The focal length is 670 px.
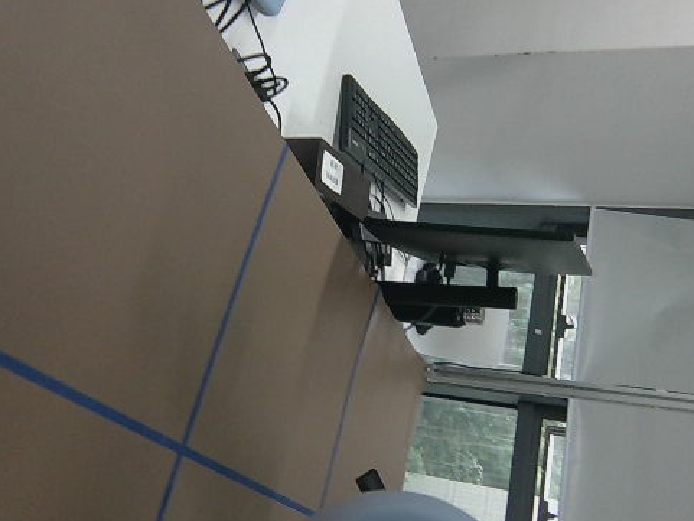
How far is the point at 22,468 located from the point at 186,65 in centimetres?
39.0

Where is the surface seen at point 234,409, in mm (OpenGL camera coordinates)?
(-131, -173, -777)

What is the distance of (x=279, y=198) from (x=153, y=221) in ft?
0.771

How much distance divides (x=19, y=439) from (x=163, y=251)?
0.213 metres

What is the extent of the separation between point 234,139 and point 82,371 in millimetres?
305

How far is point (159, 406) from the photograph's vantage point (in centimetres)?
66.0

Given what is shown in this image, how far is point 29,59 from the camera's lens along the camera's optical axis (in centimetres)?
48.8

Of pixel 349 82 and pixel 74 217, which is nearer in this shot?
pixel 74 217

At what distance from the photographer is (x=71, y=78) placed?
526mm

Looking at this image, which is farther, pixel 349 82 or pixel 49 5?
pixel 349 82

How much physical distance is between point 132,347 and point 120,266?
0.259 ft

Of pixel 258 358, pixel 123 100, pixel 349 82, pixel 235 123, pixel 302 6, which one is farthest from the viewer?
pixel 349 82

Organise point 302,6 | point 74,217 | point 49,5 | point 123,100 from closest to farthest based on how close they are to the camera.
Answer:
1. point 49,5
2. point 74,217
3. point 123,100
4. point 302,6

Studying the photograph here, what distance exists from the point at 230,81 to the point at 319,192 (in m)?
0.311

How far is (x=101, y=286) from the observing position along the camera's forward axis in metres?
0.577

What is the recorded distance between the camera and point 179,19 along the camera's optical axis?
64.1cm

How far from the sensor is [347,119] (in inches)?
48.90

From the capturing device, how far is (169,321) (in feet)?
2.175

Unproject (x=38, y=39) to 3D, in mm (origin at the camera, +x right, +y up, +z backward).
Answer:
(-226, 162, -494)

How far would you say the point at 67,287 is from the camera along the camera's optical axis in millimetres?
544

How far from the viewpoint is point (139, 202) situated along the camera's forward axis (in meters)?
0.610

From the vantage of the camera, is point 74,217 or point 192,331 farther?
point 192,331

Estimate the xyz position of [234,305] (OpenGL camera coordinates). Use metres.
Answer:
(-0.129, -0.051, -0.764)
